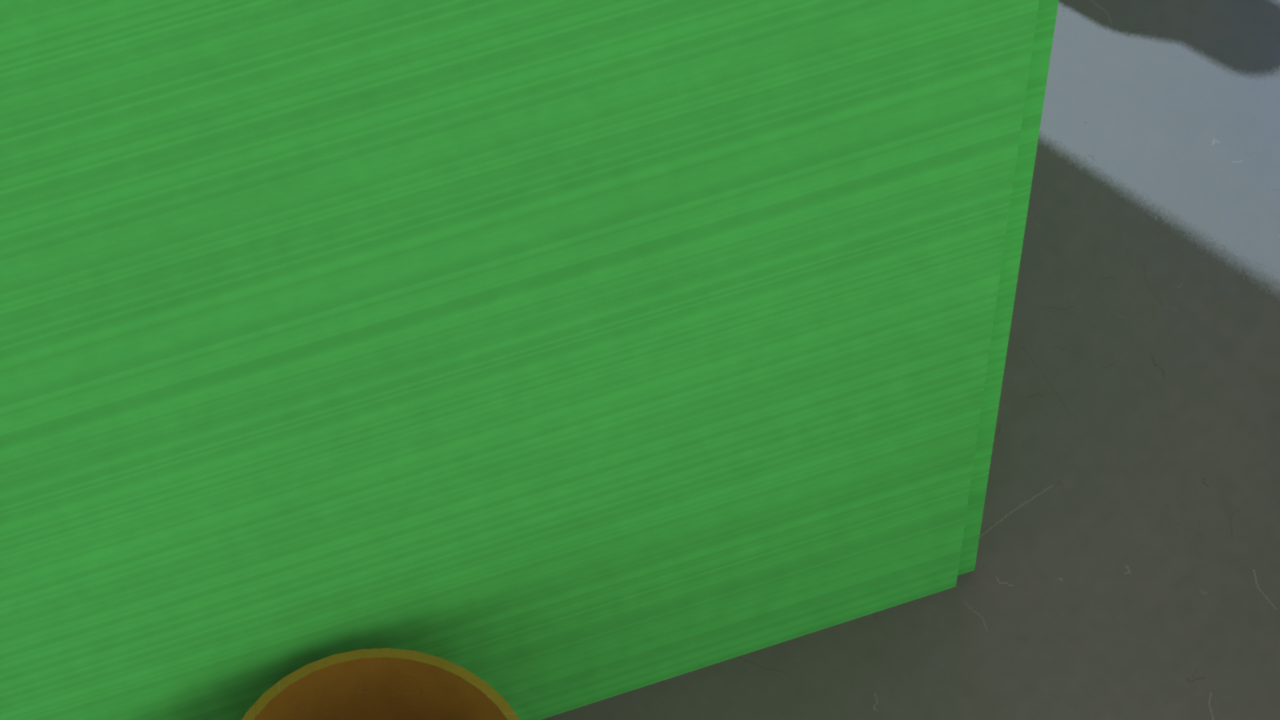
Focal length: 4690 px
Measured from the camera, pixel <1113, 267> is one hundred fifty-four centimetres away.
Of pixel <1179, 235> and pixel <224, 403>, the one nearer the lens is pixel <224, 403>.
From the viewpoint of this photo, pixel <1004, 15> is one hundred twenty-two centimetres away.
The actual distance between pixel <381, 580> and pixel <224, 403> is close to twelve centimetres.
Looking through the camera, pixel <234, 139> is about one hundred fourteen centimetres away.
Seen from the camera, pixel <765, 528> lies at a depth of one hundred thirty-nine centimetres.
